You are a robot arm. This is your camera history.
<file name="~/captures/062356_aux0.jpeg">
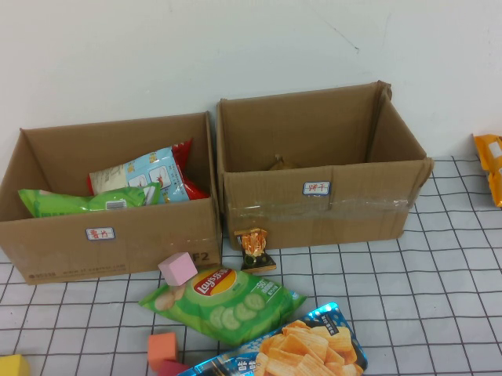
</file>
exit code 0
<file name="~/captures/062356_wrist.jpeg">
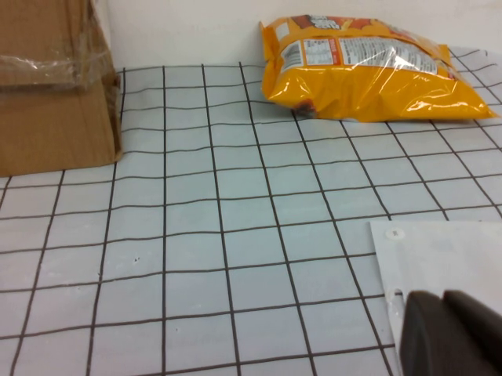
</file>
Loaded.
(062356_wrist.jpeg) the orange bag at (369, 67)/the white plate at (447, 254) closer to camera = white plate
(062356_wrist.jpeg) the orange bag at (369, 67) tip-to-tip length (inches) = 8.7
